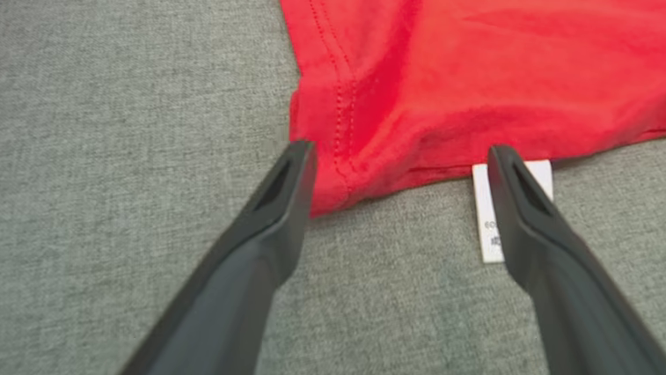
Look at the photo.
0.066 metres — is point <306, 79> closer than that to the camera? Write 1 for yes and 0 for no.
0

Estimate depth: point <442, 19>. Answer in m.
Maybe 0.169 metres.

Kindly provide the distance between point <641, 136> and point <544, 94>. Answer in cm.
Best guess: 4.0 centimetres.

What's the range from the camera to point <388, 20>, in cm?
Somewhere near 16.4 centimetres.

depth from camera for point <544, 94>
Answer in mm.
Somewhere near 148 millimetres.

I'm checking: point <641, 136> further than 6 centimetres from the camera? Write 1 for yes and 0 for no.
1

